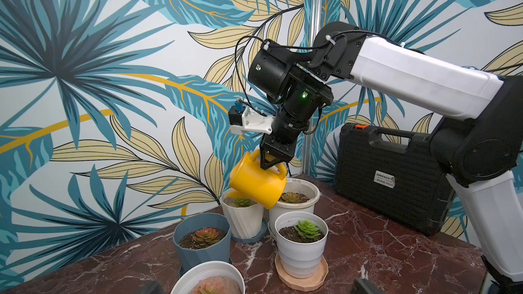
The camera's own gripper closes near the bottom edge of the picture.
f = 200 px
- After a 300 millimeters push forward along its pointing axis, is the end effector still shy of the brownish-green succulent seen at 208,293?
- no
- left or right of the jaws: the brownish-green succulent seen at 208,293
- left
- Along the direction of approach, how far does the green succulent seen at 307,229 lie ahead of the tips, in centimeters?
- 32.0 centimeters
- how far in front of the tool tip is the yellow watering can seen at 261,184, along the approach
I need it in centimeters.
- 34.2 centimeters
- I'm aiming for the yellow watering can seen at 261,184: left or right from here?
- right
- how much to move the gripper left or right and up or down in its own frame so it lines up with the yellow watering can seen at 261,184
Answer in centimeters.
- 1.2 centimeters right and 13.8 centimeters down
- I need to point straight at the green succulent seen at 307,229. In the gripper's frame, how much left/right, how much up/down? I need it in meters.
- 0.125 meters right and 0.247 meters down
